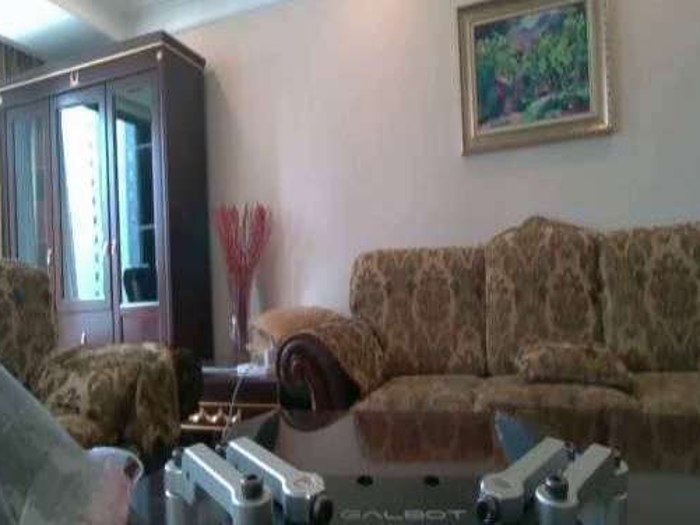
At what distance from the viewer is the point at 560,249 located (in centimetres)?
221.0

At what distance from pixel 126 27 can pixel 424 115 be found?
2413 mm

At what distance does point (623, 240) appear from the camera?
6.969 feet

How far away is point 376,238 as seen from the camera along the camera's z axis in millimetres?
2837

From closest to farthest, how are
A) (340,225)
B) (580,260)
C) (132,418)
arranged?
1. (132,418)
2. (580,260)
3. (340,225)

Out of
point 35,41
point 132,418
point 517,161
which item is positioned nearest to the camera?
point 132,418

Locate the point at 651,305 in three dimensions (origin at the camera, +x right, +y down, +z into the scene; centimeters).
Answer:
(137.4, 14.5, 200.5)

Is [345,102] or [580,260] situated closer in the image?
[580,260]

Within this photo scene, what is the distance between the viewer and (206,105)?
3.297m

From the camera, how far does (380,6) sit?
2.865 meters

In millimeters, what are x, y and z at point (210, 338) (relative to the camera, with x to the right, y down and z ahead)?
(-983, 401, 3208)

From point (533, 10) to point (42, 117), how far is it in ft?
10.963

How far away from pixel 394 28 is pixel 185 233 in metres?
1.679

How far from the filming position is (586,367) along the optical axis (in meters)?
1.733

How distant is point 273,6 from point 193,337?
5.787 feet

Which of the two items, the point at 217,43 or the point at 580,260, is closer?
the point at 580,260

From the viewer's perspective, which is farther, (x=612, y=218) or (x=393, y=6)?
(x=393, y=6)

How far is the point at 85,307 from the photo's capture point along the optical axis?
3.119 m

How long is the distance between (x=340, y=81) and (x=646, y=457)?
245.0cm

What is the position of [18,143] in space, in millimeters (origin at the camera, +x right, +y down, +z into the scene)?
(-2454, -663, 3426)

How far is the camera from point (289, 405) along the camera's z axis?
203.8 centimetres

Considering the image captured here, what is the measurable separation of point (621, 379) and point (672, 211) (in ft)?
3.435

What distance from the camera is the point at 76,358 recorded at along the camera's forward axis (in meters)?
1.750
